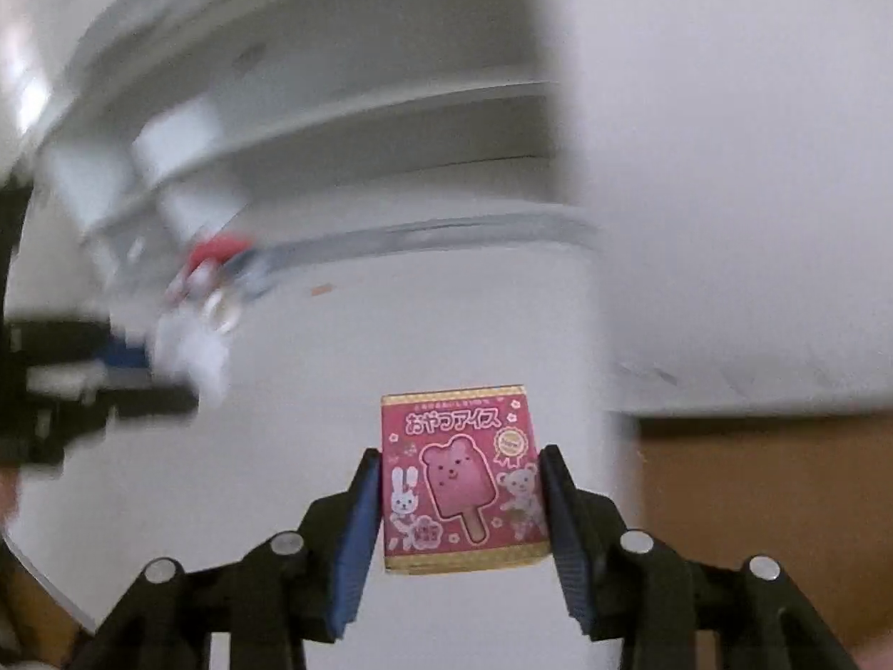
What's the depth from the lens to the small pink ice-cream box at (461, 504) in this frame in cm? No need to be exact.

Around 11 centimetres.

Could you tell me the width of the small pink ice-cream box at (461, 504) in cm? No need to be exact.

Around 4 centimetres.

